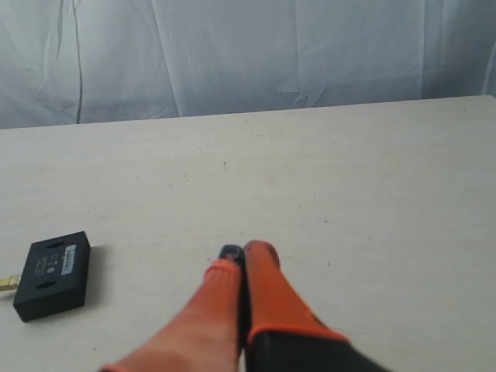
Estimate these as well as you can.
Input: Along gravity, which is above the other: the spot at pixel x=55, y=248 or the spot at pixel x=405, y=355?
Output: The spot at pixel x=55, y=248 is higher.
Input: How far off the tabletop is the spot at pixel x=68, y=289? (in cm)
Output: Its height is 2.4 cm.
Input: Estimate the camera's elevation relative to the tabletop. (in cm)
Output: The camera is at 26.9 cm.
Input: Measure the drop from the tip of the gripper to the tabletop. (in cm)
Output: The tips are 18.0 cm up.
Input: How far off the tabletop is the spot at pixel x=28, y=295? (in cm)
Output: Its height is 2.5 cm.
